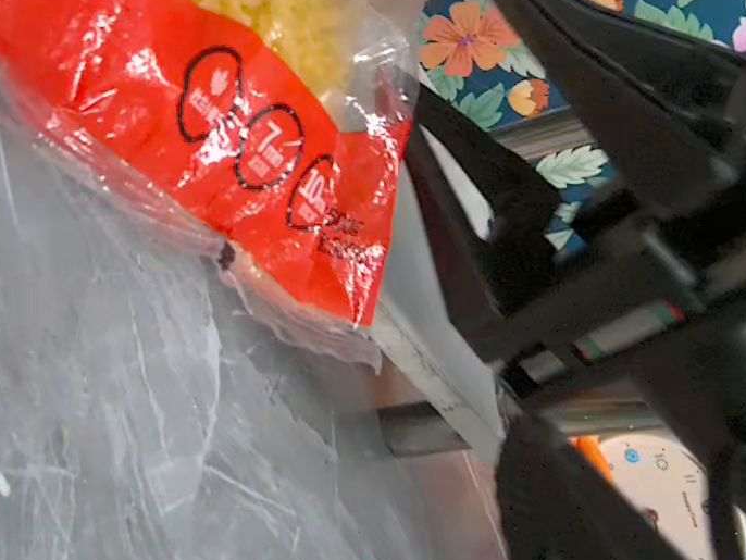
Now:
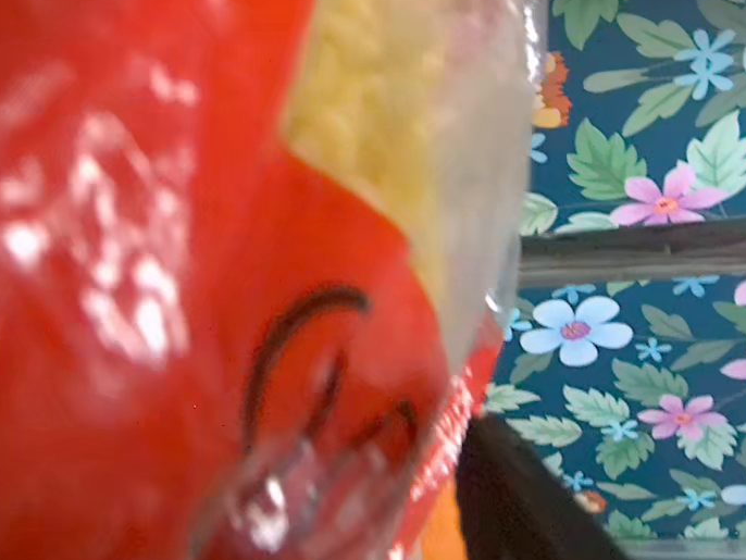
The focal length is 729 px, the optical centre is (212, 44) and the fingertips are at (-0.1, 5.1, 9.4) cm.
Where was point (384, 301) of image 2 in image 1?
[251, 55]
